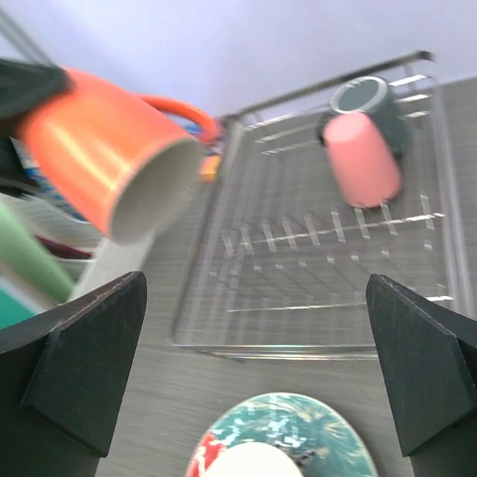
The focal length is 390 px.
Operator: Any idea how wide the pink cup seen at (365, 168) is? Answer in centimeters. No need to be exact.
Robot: 7 cm
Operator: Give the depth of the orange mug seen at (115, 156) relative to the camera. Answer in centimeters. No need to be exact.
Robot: 20 cm
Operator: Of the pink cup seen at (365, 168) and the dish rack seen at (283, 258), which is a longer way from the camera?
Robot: the dish rack
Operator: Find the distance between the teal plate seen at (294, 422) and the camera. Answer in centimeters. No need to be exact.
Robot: 41 cm
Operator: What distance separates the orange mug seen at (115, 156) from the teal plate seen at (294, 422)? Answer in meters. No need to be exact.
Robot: 0.33 m
